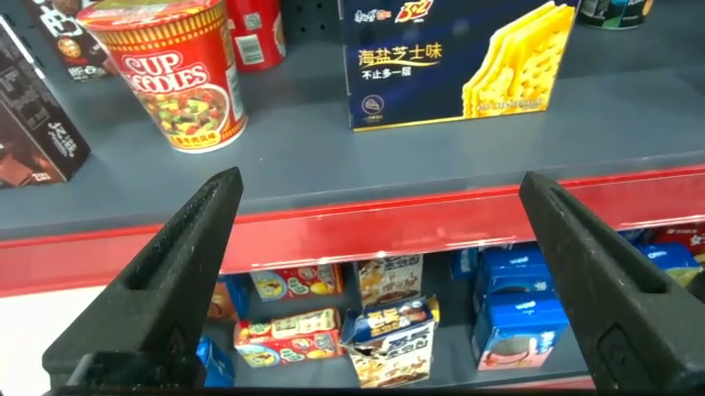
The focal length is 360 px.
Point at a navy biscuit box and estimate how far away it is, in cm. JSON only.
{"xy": [452, 59], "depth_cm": 26.2}
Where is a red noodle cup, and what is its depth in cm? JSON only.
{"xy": [162, 36], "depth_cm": 22.1}
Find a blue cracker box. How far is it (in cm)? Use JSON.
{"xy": [522, 320], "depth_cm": 47.7}
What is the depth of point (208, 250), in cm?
9.7
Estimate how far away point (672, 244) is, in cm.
53.6
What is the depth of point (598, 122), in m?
0.284
